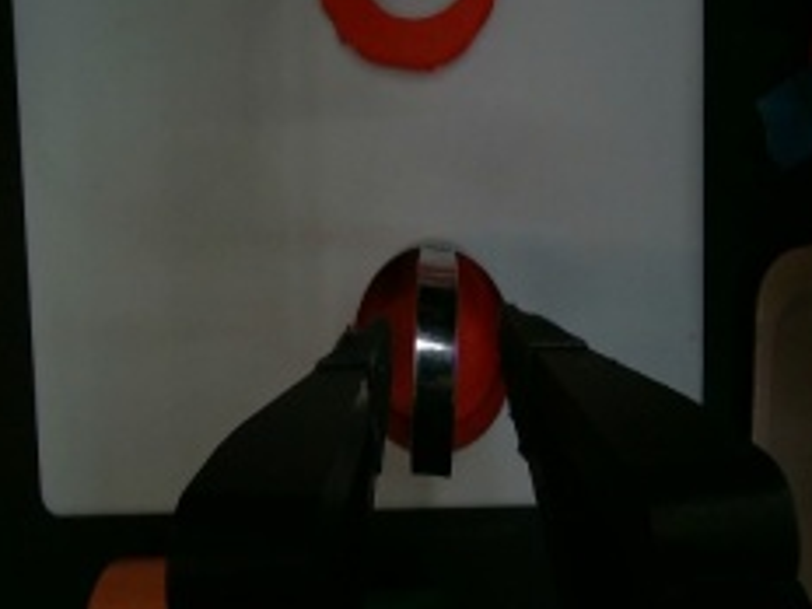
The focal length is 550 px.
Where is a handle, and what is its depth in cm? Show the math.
Pixel: (442, 358)
Edge pixels: (416, 361), (454, 362)
Size in the image = sqrt((454 - 416)^2 + (362 - 361)^2) = 38 px
Real size: about 1.1 cm
Depth = focal length * real size / size in the image = 550 * 1.1 / 38 = 15.9 cm
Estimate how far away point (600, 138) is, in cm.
21.2
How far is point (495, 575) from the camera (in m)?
0.225
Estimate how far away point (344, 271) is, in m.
0.217
